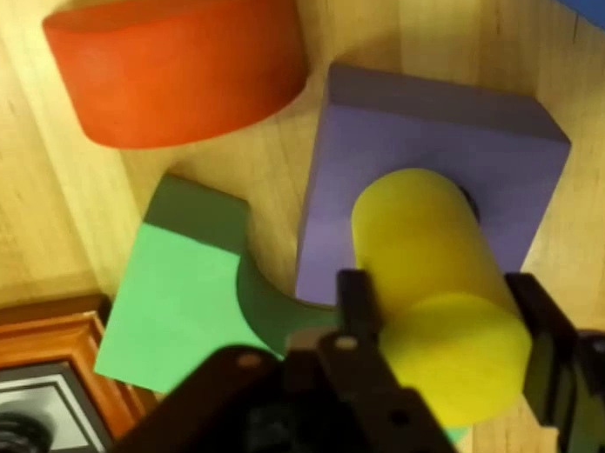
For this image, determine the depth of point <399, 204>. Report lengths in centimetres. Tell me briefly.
Depth: 17.9 centimeters.

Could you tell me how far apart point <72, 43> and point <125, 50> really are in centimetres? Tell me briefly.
About 1.7 centimeters apart.

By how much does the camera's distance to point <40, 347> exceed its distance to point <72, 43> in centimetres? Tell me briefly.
8.7 centimeters more distance.

